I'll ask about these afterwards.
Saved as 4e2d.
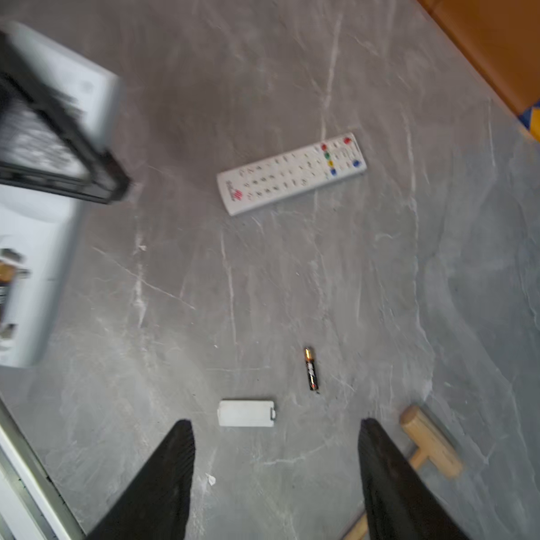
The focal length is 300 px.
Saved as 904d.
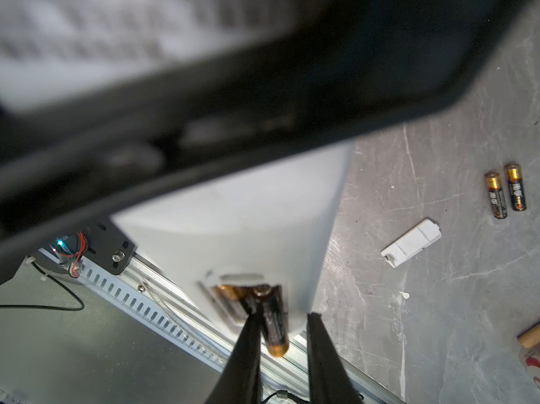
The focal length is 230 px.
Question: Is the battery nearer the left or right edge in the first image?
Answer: left

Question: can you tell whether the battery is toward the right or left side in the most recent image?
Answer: right

